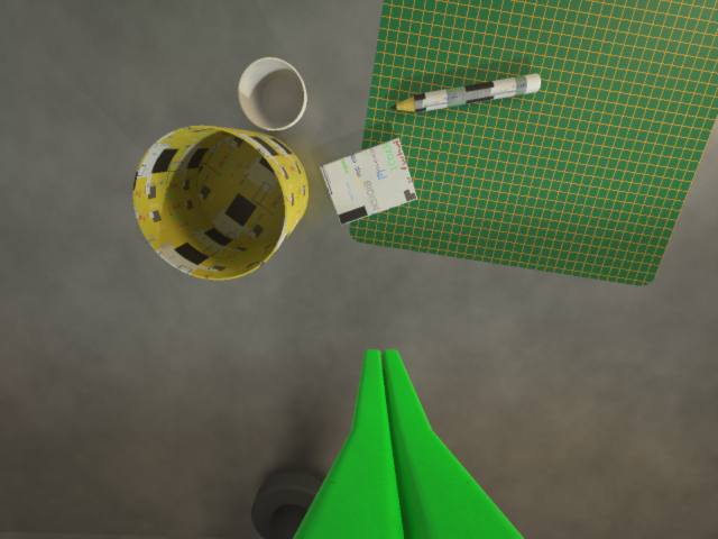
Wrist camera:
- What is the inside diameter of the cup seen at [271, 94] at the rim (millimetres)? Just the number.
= 47
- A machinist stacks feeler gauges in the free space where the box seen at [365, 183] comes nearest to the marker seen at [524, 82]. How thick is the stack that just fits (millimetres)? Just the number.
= 21
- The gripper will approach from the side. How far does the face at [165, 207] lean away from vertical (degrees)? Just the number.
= 0
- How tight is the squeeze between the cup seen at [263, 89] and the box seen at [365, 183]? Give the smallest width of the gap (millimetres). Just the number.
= 39
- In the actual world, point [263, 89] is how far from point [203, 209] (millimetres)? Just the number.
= 114
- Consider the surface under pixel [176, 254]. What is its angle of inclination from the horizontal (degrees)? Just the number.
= 90
